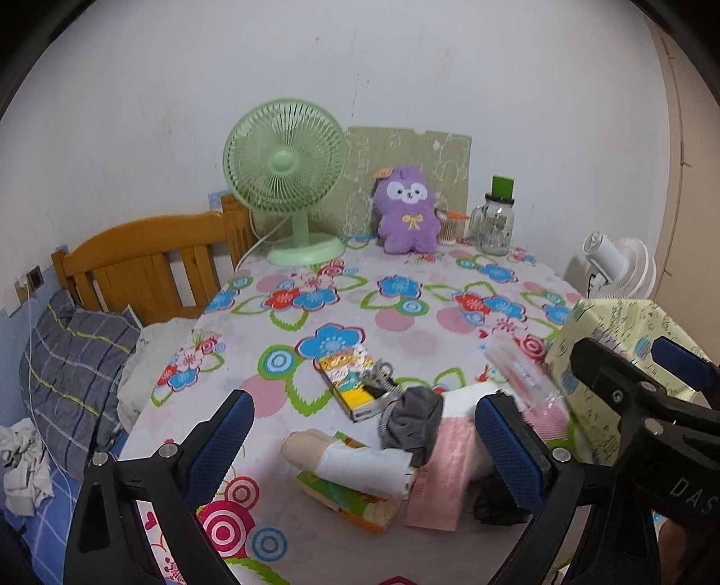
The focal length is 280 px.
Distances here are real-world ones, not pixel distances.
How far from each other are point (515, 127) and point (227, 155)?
71.1cm

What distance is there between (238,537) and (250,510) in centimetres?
2.6

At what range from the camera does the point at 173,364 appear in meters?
0.292

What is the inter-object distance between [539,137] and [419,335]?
2.347 ft

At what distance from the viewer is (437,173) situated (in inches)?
24.56

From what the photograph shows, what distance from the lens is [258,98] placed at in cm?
48.4

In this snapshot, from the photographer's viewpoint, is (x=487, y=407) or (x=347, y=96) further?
(x=347, y=96)

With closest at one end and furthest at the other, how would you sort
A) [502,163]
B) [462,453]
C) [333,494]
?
[333,494] < [462,453] < [502,163]

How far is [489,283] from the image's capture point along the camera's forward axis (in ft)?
1.546

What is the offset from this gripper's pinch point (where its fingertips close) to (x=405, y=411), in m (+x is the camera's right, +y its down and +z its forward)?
(0.031, 0.034, 0.058)

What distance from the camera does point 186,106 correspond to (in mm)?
456

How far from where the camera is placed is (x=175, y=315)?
750 mm

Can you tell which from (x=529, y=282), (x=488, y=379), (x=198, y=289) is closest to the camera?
(x=488, y=379)

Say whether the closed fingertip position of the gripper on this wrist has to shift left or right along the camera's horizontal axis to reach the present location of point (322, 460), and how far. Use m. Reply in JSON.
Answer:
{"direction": "left", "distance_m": 0.027}

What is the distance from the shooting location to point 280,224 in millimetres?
673

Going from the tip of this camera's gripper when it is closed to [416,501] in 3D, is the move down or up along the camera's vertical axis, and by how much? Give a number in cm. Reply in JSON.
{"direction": "down", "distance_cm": 9.9}

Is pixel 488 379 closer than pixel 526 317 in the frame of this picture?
Yes

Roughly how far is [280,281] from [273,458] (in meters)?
0.342

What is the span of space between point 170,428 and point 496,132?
882 mm

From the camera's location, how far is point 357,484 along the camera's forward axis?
154 mm

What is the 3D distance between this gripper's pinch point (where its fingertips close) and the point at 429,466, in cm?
10.6

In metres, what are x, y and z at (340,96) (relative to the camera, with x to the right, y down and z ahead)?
(-0.053, -0.517, 0.506)

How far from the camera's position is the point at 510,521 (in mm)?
132

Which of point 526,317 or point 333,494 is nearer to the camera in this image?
point 333,494

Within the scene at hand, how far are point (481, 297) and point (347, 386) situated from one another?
0.957 feet

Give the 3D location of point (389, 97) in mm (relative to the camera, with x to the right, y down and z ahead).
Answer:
(63, -520, 513)

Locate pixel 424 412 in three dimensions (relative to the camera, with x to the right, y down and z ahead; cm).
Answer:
(4.3, 6.9, 18.6)
